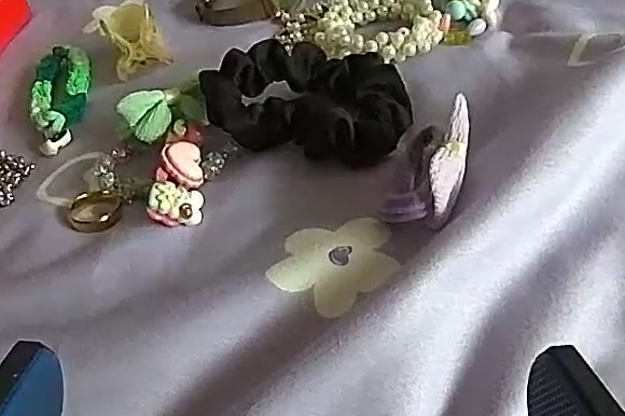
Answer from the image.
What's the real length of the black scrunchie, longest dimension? 8.6 cm
